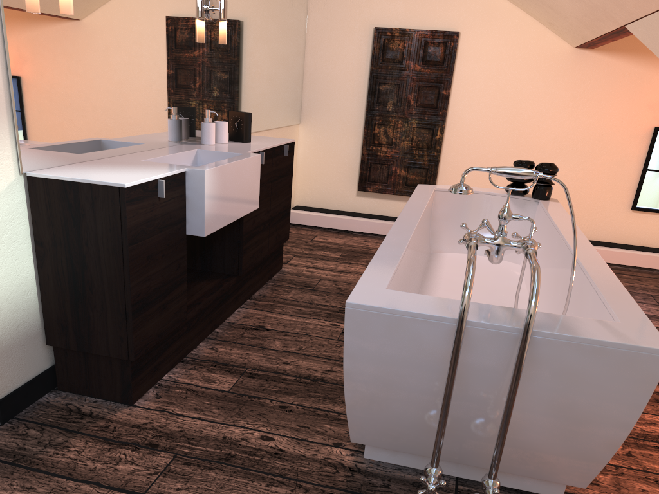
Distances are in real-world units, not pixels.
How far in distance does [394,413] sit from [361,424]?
0.45 feet

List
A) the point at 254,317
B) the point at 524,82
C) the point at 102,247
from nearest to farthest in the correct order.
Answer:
the point at 102,247 < the point at 254,317 < the point at 524,82

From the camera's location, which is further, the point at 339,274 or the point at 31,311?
the point at 339,274

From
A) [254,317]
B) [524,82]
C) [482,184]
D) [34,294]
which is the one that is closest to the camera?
[34,294]

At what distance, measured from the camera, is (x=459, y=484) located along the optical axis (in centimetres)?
187

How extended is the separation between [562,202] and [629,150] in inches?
23.7

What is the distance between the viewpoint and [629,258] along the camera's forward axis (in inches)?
172

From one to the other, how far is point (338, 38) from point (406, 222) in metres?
2.73

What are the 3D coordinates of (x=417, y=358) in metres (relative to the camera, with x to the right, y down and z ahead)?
(0.24, 0.24, 1.55)

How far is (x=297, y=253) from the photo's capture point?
4163 millimetres

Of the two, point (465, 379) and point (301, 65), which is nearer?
point (465, 379)

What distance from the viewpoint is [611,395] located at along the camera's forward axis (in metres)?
1.47

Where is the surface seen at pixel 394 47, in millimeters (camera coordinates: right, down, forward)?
(510, -1738, 4451)

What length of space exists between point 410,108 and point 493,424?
3.40m

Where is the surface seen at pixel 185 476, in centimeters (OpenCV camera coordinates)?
(-46, 66, 181)

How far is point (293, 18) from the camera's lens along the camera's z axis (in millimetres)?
4287

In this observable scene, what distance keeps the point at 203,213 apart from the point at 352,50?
2906 millimetres

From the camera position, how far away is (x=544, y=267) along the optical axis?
2674 mm

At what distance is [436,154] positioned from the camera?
182 inches

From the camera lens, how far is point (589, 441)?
159 cm

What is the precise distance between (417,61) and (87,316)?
11.1ft

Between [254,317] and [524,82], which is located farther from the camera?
[524,82]

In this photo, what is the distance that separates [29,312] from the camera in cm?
203
